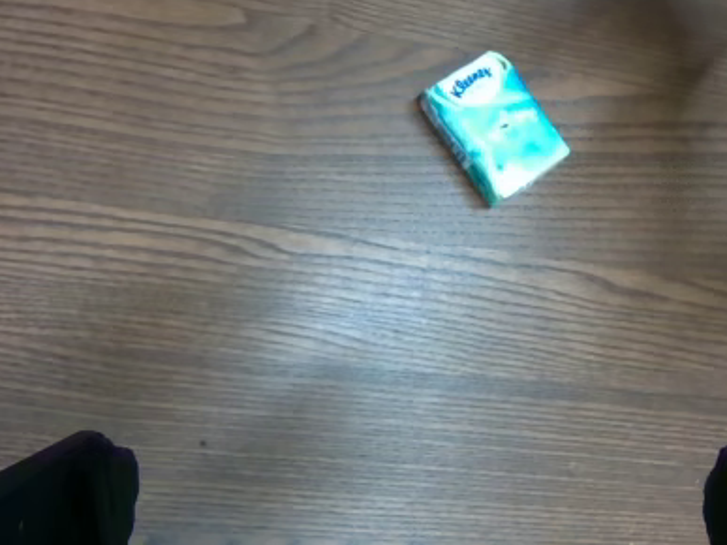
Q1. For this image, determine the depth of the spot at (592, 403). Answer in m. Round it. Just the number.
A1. 0.35

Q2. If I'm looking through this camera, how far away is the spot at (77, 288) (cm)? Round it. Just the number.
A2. 32

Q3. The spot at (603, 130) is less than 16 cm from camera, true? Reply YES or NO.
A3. NO

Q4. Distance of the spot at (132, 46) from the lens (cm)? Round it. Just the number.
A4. 34

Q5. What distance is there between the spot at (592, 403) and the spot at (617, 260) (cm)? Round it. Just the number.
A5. 9

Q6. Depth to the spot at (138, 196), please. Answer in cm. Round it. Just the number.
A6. 33

